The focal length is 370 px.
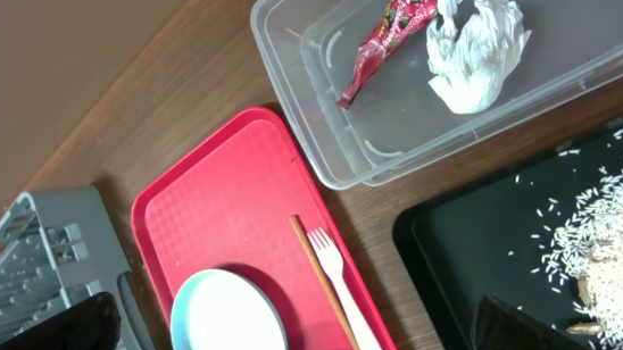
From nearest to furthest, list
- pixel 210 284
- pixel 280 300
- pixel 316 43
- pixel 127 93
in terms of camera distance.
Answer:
pixel 316 43
pixel 280 300
pixel 210 284
pixel 127 93

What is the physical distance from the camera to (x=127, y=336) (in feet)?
1.67

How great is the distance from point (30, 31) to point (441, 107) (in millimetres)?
474

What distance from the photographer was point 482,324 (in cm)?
9.3

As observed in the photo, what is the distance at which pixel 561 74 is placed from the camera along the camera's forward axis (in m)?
0.31

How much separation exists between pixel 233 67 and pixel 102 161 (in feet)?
0.98

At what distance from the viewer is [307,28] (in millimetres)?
396

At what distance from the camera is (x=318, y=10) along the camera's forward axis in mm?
375

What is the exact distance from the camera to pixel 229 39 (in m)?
0.47

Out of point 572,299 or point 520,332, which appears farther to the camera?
point 572,299

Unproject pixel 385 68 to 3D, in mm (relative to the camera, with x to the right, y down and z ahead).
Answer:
(74, -106, 373)

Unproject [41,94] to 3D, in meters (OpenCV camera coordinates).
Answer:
(-0.396, -0.118, 0.519)

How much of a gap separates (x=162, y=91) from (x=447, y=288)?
447 millimetres

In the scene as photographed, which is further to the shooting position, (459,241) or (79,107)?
(79,107)

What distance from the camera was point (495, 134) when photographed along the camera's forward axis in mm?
333

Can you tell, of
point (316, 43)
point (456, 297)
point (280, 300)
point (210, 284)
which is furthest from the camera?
point (210, 284)

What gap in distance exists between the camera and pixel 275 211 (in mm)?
436

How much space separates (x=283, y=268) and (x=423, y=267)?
160 millimetres

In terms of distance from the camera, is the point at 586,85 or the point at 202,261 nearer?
the point at 586,85

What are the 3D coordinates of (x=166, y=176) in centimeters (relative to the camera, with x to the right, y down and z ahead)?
(-20.3, 0.2, 50.6)

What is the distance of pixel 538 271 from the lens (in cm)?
31.9

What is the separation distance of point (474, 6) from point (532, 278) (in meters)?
0.24

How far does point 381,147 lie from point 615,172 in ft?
0.61
